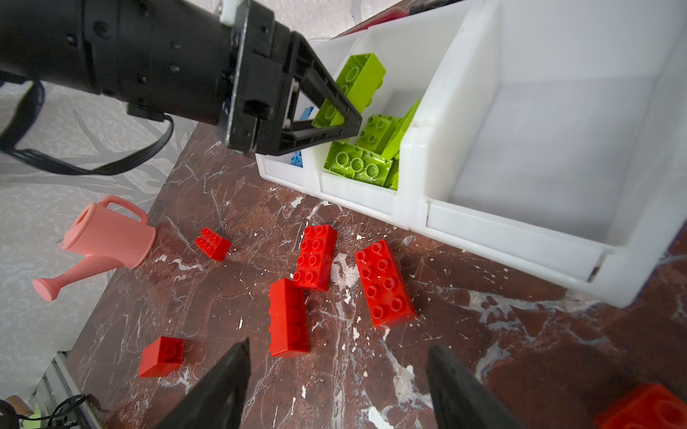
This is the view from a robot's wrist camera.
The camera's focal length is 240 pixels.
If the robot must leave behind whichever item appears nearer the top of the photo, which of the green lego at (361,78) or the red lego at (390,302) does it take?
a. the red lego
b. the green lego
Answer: a.
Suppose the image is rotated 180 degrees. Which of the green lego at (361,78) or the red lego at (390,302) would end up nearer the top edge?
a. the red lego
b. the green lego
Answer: a.
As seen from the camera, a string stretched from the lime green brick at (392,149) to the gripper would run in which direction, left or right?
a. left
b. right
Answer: a.
